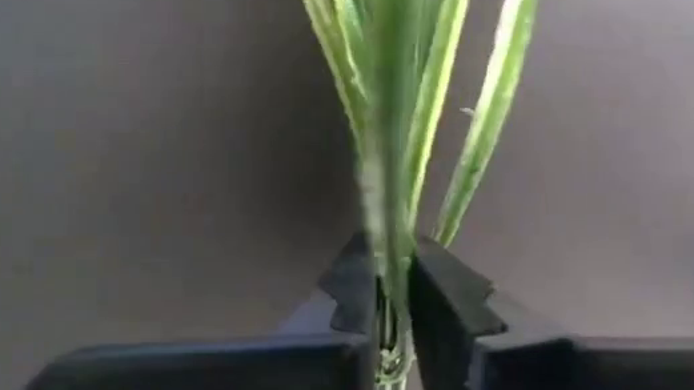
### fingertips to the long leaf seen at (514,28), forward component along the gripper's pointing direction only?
2.6 centimetres

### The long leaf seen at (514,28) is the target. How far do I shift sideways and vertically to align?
3.0 centimetres right, 5.2 centimetres up

